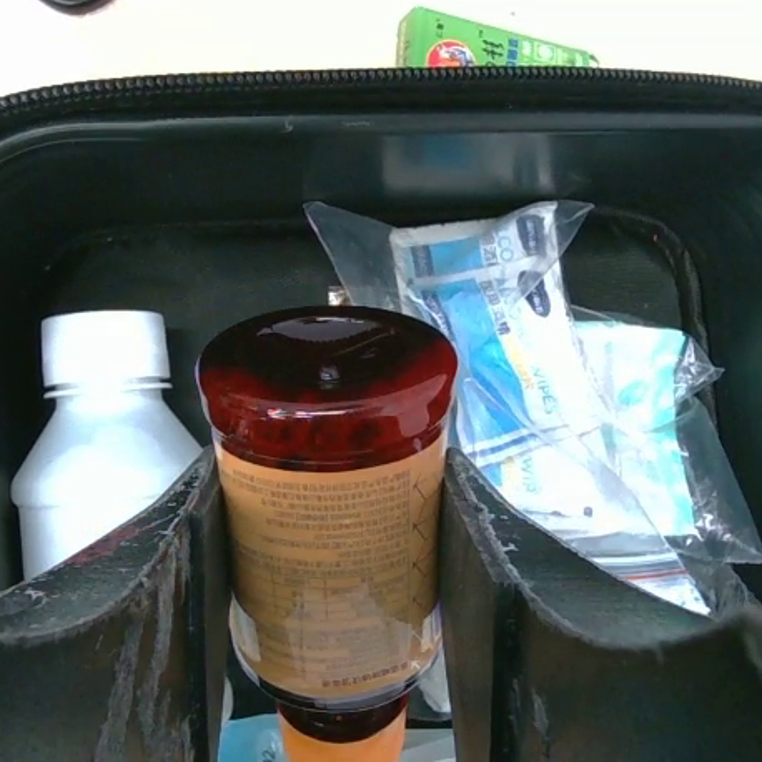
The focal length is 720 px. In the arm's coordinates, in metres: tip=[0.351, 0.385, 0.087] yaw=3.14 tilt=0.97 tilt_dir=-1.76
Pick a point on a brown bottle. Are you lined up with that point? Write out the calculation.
Brown bottle: pixel (321, 378)
Spot straight below the gripper: (340, 466)
Offset right in the image ≈ -0.012 m
Offset up in the image ≈ 0.016 m
Image right, in the arm's axes = (cos(yaw), sin(yaw)) = (cos(3.14), sin(3.14)) = (-1.000, 0.002)
Image up, in the arm's axes = (-sin(yaw), cos(yaw)) = (-0.002, -1.000)
Move = offset right · image right + offset up · image up = -0.012 · (-1.000, 0.002) + 0.016 · (-0.002, -1.000) = (0.012, -0.016) m
Goal = tip + move = (0.351, 0.385) + (0.012, -0.016) = (0.363, 0.369) m
Length of the move = √(0.012² + (-0.016)²) = 0.02000 m
Lined up (within 0.02 m)? 0.02000 ≥ 0.02, so no
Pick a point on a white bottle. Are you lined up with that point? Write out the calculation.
White bottle: pixel (117, 446)
Spot straight below the gripper: (340, 466)
Offset right in the image ≈ -0.045 m
Offset up in the image ≈ 0.004 m
Image right, in the arm's axes = (cos(yaw), sin(yaw)) = (cos(3.14), sin(3.14)) = (-1.000, 0.002)
Image up, in the arm's axes = (-sin(yaw), cos(yaw)) = (-0.002, -1.000)
Move = offset right · image right + offset up · image up = -0.045 · (-1.000, 0.002) + 0.004 · (-0.002, -1.000) = (0.045, -0.004) m
Goal = tip + move = (0.351, 0.385) + (0.045, -0.004) = (0.396, 0.381) m
Length of the move = √(0.045² + (-0.004)²) = 0.045 m
Lined up (within 0.02 m)? 0.045 ≥ 0.02, so no
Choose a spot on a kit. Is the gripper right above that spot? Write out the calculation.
Kit: pixel (107, 195)
Spot straight below the gripper: (340, 466)
Offset right in the image ≈ -0.049 m
Offset up in the image ≈ 0.061 m
Image right, in the arm's axes = (cos(yaw), sin(yaw)) = (cos(3.14), sin(3.14)) = (-1.000, 0.002)
Image up, in the arm's axes = (-sin(yaw), cos(yaw)) = (-0.002, -1.000)
Move = offset right · image right + offset up · image up = -0.049 · (-1.000, 0.002) + 0.061 · (-0.002, -1.000) = (0.049, -0.061) m
Goal = tip + move = (0.351, 0.385) + (0.049, -0.061) = (0.400, 0.324) m
Length of the move = √(0.049² + (-0.061)²) = 0.078 m
Lined up (within 0.02 m)? 0.078 ≥ 0.02, so no
